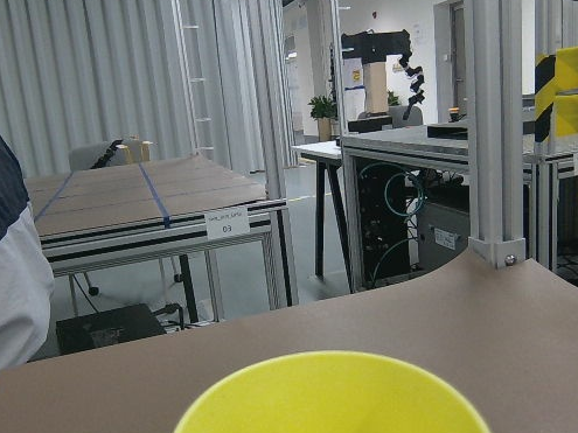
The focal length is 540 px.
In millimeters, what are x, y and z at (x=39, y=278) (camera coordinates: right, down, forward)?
(-322, 80, 696)

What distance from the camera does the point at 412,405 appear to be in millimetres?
177

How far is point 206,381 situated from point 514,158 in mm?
286

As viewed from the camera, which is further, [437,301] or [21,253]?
[21,253]

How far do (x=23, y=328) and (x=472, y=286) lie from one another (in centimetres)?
49.0

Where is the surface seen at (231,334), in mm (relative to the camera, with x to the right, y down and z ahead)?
(-41, 84, 385)

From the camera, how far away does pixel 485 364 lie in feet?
1.023

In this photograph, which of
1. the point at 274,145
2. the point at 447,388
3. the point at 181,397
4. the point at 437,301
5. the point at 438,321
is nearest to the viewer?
the point at 447,388

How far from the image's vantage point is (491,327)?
1.164ft

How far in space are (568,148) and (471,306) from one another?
3.358 feet

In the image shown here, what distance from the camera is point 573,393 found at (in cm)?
27.5

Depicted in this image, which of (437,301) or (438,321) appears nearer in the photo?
(438,321)

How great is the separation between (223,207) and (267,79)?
25.1 cm

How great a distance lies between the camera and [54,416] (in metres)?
0.305

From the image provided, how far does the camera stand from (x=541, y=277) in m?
0.419

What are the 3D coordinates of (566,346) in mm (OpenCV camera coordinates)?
(166, 78, 322)

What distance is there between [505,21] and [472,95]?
0.056 metres

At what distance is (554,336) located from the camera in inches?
13.18

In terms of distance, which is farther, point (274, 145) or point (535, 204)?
point (535, 204)

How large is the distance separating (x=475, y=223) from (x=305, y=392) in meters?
0.310

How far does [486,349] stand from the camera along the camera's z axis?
0.328 meters

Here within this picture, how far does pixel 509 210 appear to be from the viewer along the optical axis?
1.431 feet

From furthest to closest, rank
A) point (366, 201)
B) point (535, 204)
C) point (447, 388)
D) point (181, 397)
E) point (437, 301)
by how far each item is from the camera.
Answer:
point (366, 201)
point (535, 204)
point (437, 301)
point (181, 397)
point (447, 388)
